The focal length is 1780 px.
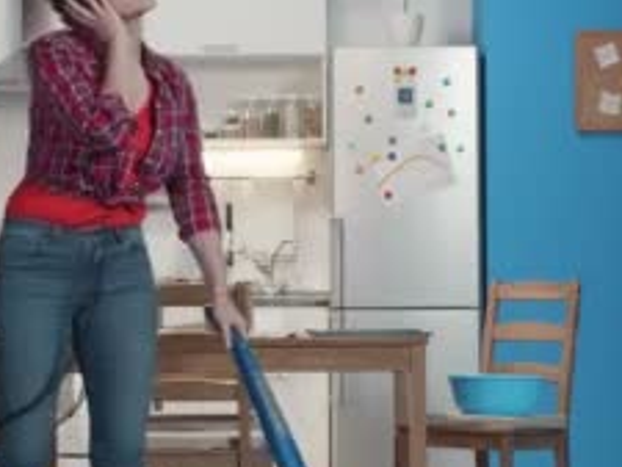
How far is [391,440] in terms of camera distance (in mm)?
6652

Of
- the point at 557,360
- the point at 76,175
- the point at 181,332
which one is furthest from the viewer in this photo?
the point at 557,360

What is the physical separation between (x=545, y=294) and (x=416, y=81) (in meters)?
1.40

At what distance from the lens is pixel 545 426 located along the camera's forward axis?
16.5 ft

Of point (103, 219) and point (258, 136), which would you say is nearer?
point (103, 219)

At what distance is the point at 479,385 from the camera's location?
5.10 meters

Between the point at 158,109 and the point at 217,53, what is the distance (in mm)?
3496

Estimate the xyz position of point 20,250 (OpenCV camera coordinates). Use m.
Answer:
(-0.56, 0.03, 3.41)

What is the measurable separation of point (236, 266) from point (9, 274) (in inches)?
152

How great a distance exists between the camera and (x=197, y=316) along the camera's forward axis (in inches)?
268

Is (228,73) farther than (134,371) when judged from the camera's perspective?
Yes

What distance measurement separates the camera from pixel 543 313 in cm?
669

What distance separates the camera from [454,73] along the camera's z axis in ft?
22.2

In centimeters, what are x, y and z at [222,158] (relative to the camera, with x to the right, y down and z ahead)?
(-36, -30, 725)

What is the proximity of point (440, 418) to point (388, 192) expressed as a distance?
177 centimetres

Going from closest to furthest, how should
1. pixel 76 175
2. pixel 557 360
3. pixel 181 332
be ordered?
pixel 76 175
pixel 181 332
pixel 557 360

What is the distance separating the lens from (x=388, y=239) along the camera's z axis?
6.70m

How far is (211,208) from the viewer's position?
361 cm

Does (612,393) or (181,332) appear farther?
(612,393)

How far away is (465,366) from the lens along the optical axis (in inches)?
262

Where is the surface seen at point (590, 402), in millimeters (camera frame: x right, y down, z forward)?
(1047, 633, 6667)

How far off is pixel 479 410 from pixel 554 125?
1930 millimetres

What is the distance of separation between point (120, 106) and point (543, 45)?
368cm
